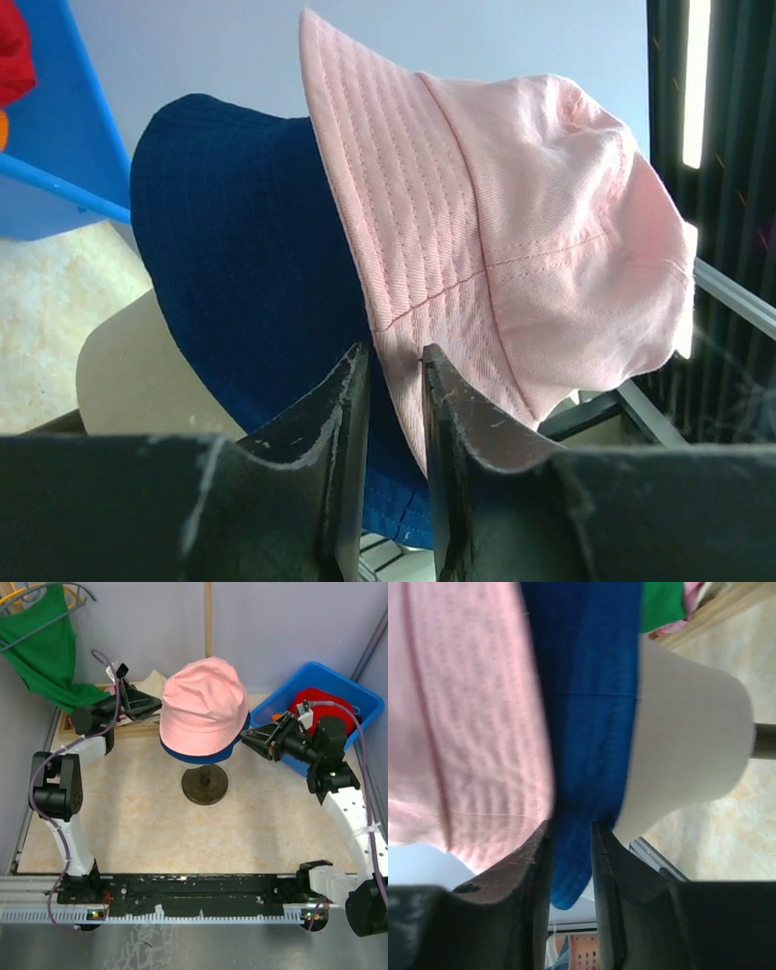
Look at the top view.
> Check whether the pink brim at (411, 244) sits less than 90 millimetres away from the jaw tips. True or false?
True.
